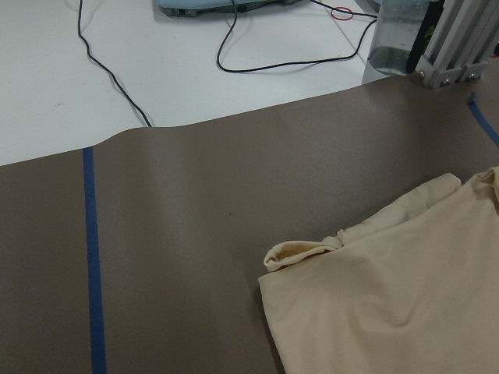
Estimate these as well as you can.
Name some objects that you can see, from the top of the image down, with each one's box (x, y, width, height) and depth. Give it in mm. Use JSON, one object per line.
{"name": "clear plastic container", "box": [363, 0, 67, 83], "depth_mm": 399}
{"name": "beige folded cloth", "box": [259, 168, 240, 206], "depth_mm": 283}

